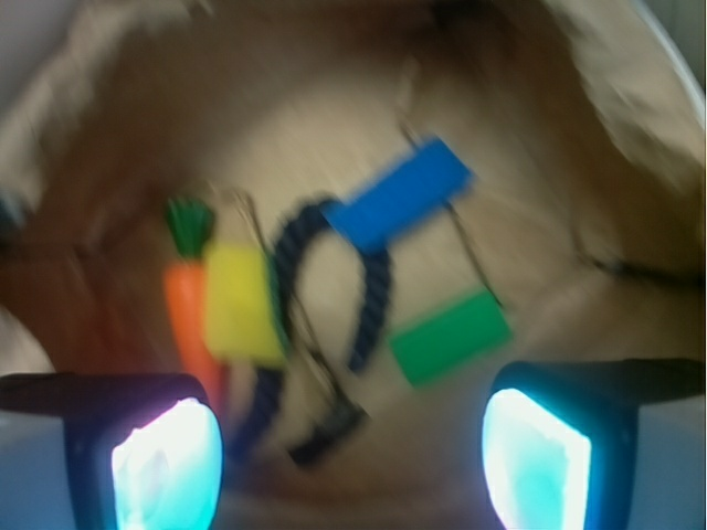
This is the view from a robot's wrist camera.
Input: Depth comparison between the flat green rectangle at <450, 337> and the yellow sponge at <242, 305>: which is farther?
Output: the flat green rectangle
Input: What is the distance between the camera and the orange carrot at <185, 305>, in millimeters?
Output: 186 mm
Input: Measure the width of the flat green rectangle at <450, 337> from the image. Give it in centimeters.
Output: 3 cm
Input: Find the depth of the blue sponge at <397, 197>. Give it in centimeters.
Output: 17 cm
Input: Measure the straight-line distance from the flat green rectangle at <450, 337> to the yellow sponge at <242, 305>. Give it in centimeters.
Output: 11 cm
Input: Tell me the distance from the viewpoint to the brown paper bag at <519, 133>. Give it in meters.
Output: 0.19 m
